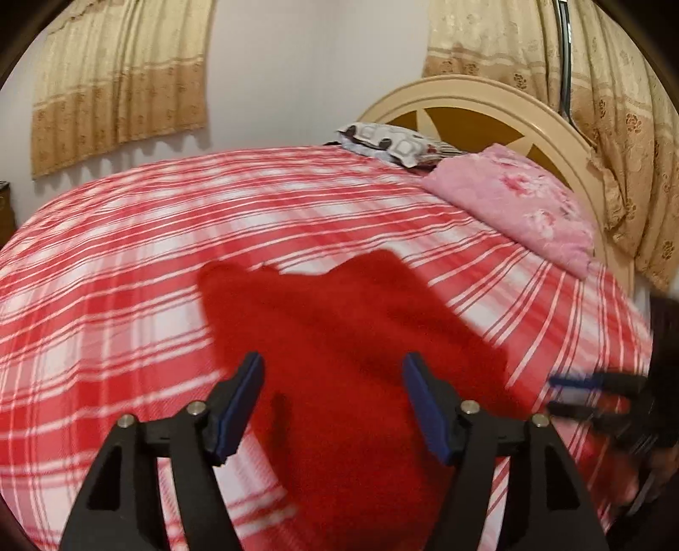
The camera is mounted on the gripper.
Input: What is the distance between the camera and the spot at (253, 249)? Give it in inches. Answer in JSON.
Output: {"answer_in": 13.5}
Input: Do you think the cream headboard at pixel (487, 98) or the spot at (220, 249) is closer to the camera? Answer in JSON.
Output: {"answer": "spot at (220, 249)"}
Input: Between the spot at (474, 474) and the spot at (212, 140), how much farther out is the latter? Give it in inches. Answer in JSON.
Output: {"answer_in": 57.8}
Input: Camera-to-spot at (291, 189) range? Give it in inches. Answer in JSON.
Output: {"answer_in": 22.2}
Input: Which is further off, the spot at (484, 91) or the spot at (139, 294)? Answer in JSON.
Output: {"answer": "spot at (484, 91)"}
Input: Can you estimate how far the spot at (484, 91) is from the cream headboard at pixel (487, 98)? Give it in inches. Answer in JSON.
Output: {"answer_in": 1.4}
